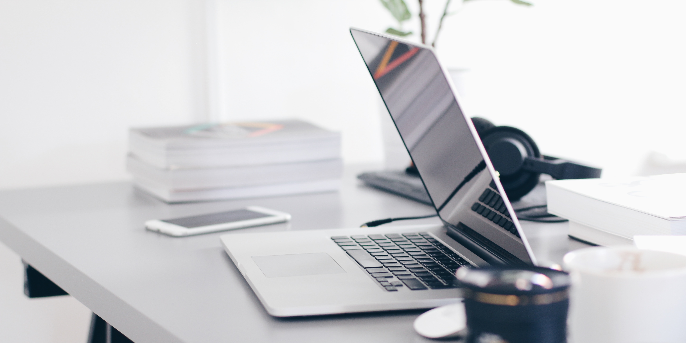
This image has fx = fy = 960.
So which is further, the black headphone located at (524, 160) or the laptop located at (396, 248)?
The black headphone.

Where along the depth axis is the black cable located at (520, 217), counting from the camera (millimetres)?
954 mm.

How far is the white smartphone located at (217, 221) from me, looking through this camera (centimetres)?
94.5 cm.

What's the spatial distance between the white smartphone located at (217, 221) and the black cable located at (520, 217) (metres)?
0.302 m.

